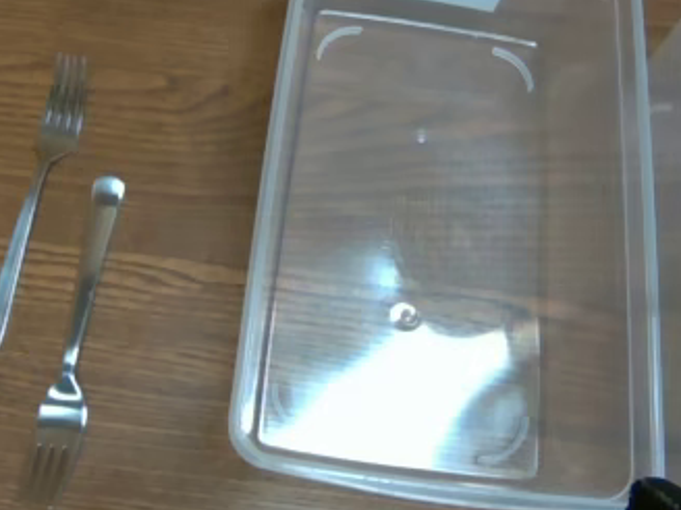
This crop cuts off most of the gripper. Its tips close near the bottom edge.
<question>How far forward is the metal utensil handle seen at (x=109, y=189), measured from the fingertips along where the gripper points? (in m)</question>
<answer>Around 0.311 m.</answer>
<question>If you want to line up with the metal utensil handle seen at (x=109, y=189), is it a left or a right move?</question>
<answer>Left.</answer>
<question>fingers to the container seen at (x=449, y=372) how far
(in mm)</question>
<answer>Around 306 mm.</answer>
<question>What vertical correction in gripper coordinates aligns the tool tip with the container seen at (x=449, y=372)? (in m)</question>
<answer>Down 0.155 m.</answer>
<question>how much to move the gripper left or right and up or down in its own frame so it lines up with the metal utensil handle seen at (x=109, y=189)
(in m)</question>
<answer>Left 0.113 m, then down 0.067 m.</answer>
